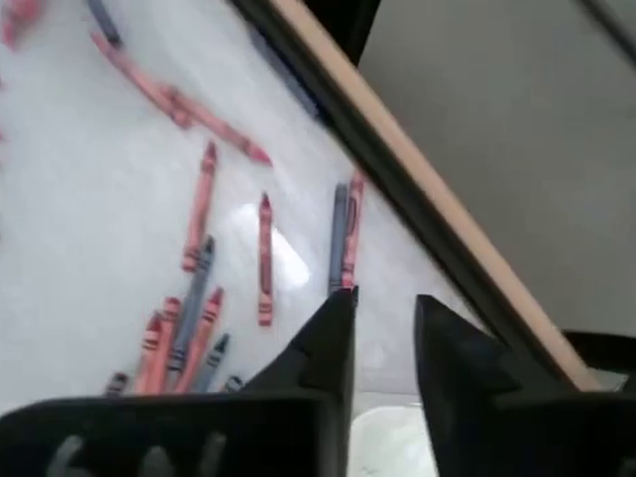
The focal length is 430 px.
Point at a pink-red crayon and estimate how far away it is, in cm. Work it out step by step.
Location: (198, 223)
Edges: (188, 271), (213, 144)
Size in pixels = sqrt((213 - 188)**2 + (271 - 144)**2) = 129 px
Physical size ~ 9.1 cm
Distance = focal length * physical size / size in pixels = 430 * 9.1 / 129 = 30.3 cm
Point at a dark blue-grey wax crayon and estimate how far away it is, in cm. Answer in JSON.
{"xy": [342, 191], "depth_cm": 30.8}
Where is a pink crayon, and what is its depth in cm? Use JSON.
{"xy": [265, 212], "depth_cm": 29.8}
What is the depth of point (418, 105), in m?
1.191
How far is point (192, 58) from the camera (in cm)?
31.4
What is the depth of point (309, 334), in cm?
7.9
